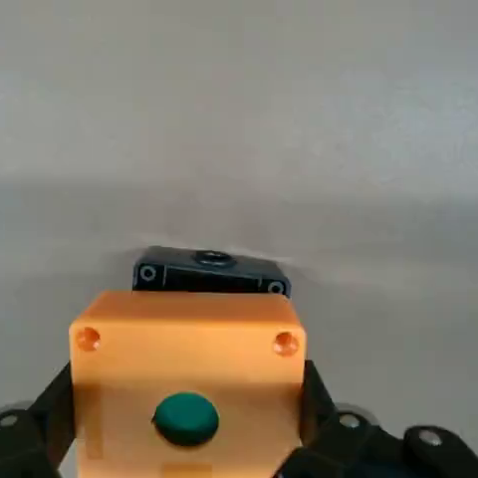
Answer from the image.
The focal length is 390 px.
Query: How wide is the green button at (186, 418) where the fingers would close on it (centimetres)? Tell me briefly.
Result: For the green button at (186, 418), the width is 2.1cm.
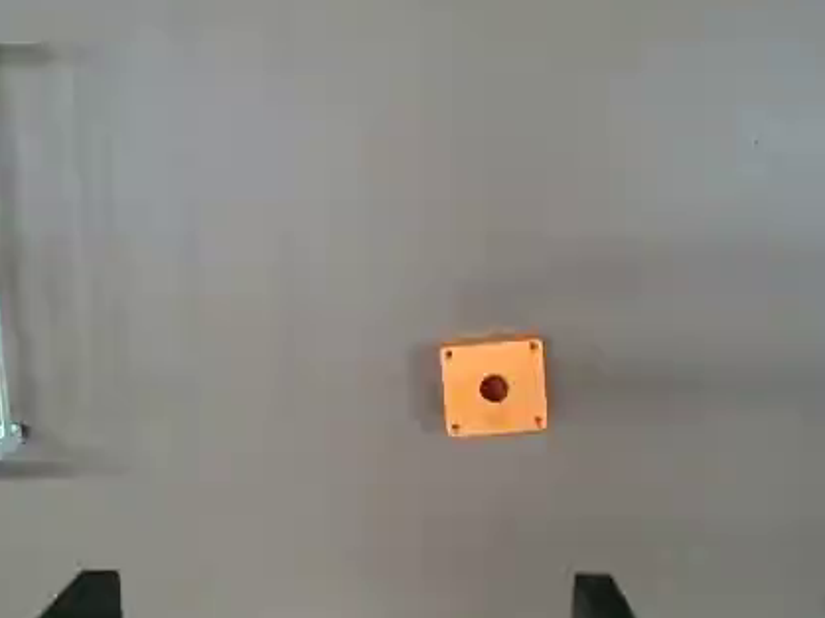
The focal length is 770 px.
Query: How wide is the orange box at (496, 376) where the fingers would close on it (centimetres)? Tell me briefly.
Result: For the orange box at (496, 376), the width is 7.8cm.
